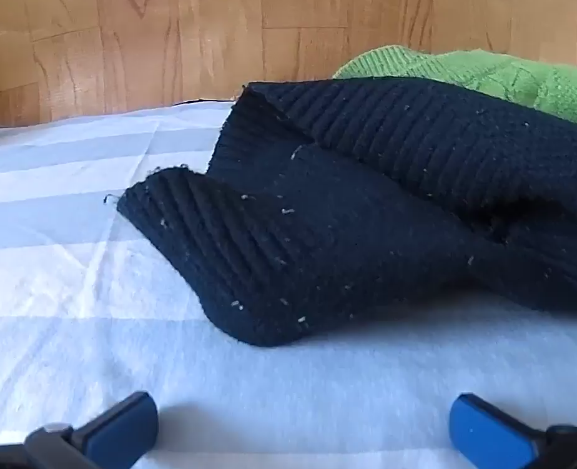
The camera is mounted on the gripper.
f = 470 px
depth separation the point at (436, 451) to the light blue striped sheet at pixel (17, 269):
85 millimeters
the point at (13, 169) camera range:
323 millimeters
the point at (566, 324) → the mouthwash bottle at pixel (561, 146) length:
no mouthwash bottle in this image
